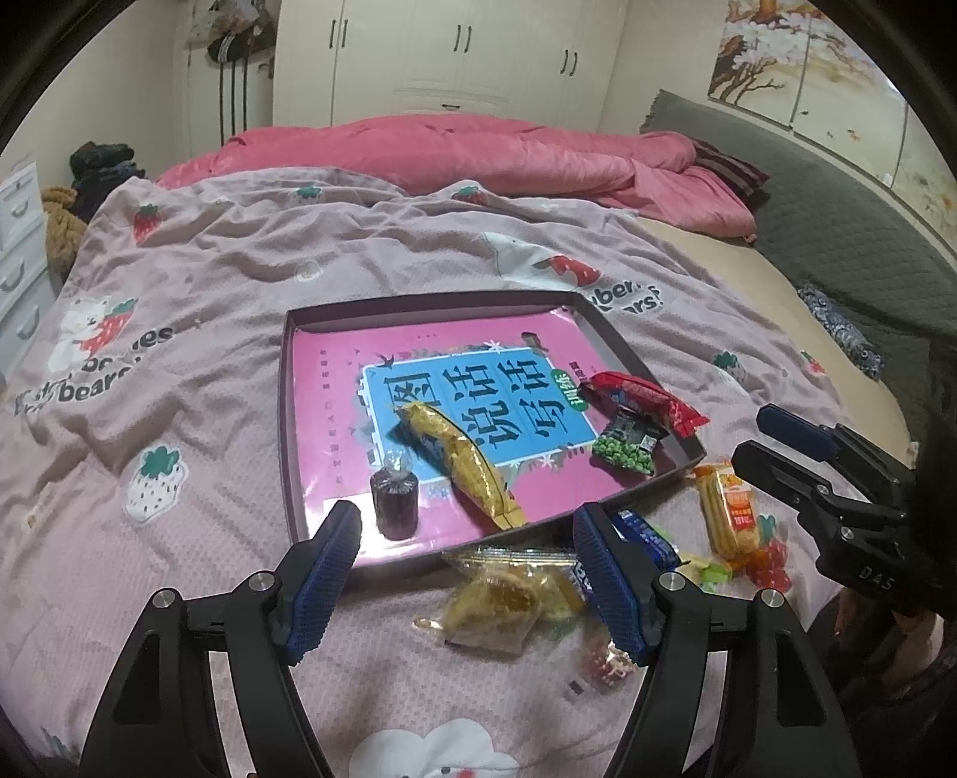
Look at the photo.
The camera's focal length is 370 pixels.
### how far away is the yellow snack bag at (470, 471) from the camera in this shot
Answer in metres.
Roughly 0.218 m from the viewpoint.

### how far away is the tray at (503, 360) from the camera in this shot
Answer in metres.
Roughly 0.327 m from the viewpoint.

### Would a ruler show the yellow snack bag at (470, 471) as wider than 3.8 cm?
No.

